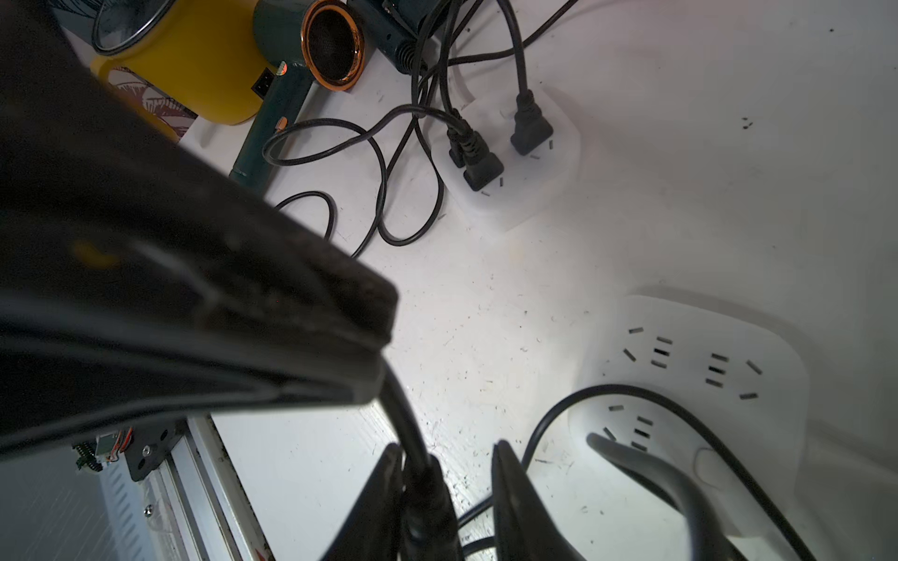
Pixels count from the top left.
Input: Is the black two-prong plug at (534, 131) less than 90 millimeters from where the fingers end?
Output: no
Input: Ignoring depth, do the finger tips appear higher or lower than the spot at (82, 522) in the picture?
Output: higher
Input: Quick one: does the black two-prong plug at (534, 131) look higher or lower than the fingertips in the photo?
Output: higher
